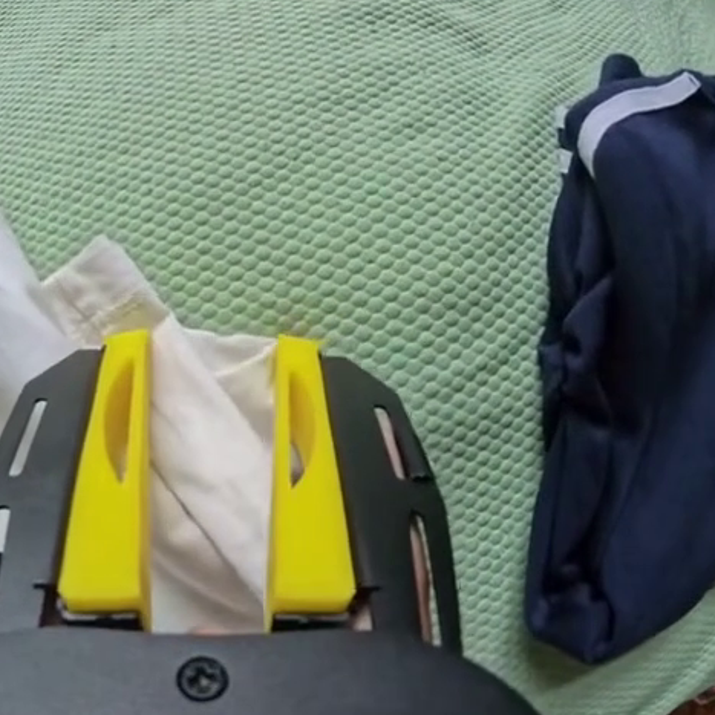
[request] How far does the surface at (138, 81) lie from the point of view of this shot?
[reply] 207 mm.
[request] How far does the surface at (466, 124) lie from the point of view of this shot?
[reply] 235 mm.
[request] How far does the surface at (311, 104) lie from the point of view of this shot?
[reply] 217 mm.
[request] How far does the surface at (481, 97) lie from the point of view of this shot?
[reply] 244 mm.
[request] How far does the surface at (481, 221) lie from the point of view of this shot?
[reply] 224 mm.
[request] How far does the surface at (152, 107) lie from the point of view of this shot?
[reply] 205 mm.
